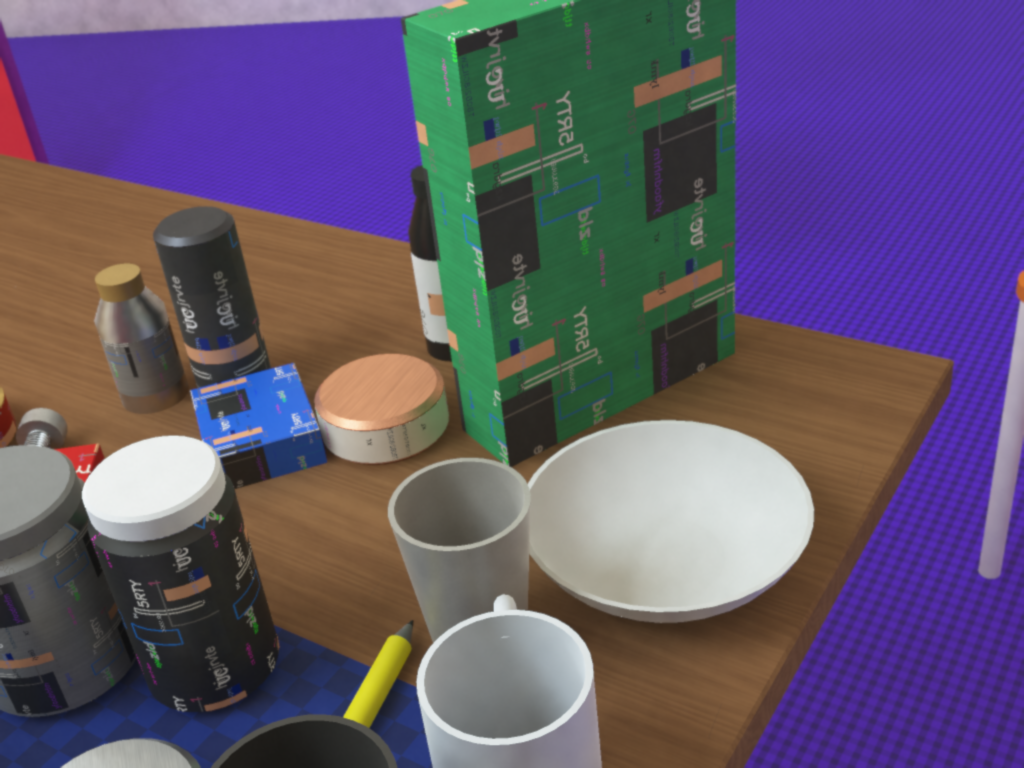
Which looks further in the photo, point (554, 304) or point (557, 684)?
point (554, 304)

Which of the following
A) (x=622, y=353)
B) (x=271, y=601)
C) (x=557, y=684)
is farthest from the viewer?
(x=622, y=353)

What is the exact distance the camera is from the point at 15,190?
3.996ft

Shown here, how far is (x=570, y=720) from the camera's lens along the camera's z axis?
0.489 meters

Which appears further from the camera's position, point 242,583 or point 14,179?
point 14,179

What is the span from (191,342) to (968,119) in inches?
99.61

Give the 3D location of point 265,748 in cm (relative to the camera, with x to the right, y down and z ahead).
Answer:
(-9.7, 14.4, 48.2)

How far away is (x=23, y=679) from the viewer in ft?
2.011

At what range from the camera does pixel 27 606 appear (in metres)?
0.589

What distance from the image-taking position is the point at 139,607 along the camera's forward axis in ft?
1.908

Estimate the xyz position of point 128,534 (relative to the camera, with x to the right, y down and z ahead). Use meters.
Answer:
(-0.175, 0.069, 0.558)

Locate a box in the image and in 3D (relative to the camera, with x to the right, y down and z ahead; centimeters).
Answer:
[260,425], at (-16.1, 2.7, 78.6)

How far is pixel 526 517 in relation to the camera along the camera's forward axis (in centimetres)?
58.8

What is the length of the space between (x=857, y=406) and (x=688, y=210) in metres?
0.168

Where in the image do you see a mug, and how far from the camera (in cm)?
(509,694), 56.7 cm

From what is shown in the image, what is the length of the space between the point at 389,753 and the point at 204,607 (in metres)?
0.161

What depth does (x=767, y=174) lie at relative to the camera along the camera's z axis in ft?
9.101

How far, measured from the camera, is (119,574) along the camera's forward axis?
572mm

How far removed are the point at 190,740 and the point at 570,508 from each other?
24.1 centimetres
